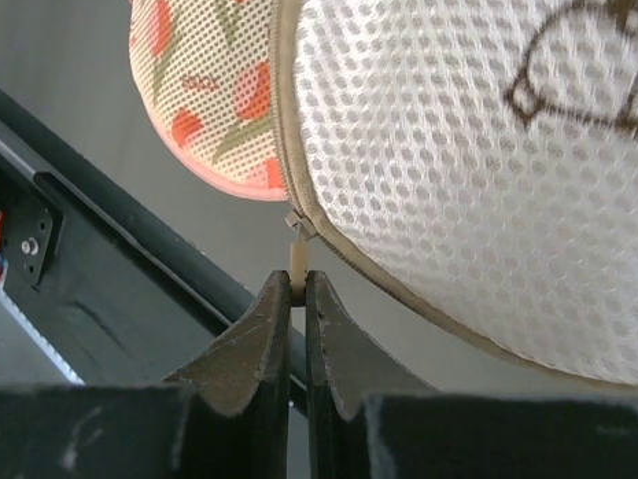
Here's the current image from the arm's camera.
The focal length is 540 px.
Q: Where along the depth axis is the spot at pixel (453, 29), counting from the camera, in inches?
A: 4.8 in.
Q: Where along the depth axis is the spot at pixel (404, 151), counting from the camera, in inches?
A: 5.3 in.
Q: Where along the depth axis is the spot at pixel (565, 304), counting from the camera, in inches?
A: 5.0 in.
